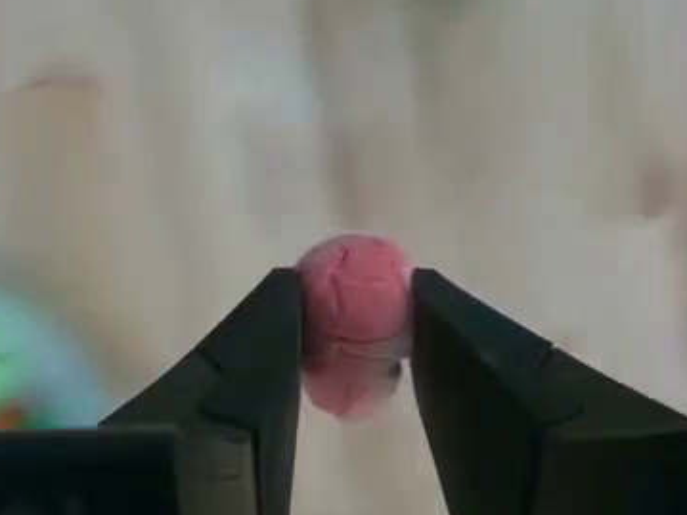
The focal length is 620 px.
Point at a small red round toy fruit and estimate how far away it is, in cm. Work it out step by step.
Location: (353, 316)
Opposite edges: (354, 234), (354, 418)
Apparent size = 418 - 234 = 184 px
True size ≈ 3.1 cm
Distance from the camera = focal length * true size / apparent size = 620 * 3.1 / 184 = 10.4 cm
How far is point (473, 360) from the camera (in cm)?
7.5
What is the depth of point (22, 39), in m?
0.27
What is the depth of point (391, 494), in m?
0.30
